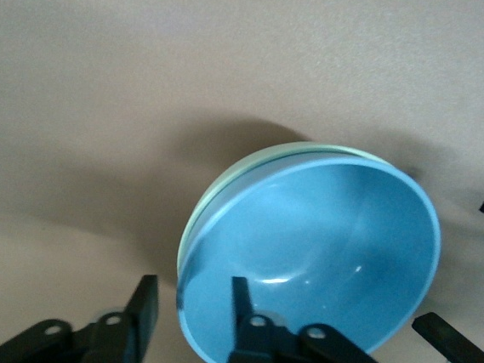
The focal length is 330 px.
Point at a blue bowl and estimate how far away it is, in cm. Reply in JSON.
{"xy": [329, 231], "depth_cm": 21.2}
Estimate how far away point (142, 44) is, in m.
0.180
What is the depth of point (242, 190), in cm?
13.2
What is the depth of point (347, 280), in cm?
20.6
